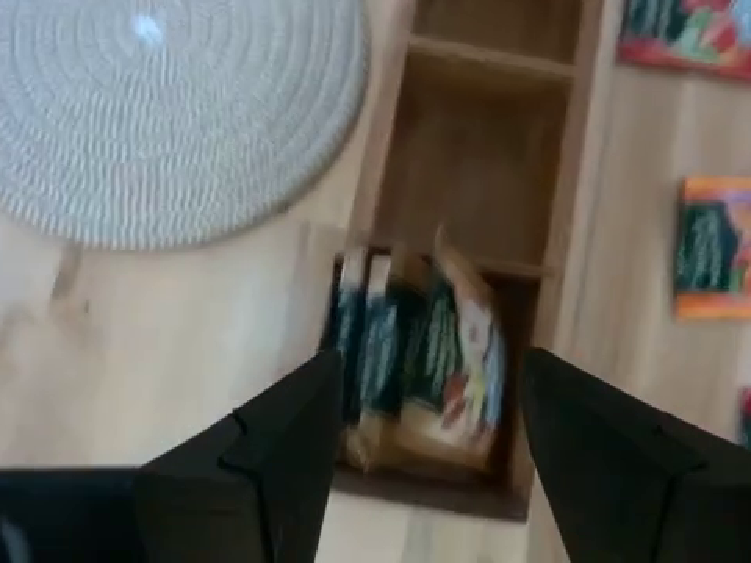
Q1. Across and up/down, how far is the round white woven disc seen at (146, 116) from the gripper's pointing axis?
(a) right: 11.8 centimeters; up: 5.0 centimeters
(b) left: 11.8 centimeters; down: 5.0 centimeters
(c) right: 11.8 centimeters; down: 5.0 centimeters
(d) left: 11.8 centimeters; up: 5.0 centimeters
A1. d

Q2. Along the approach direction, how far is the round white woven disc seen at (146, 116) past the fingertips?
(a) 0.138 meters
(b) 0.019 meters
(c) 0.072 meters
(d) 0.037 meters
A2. a

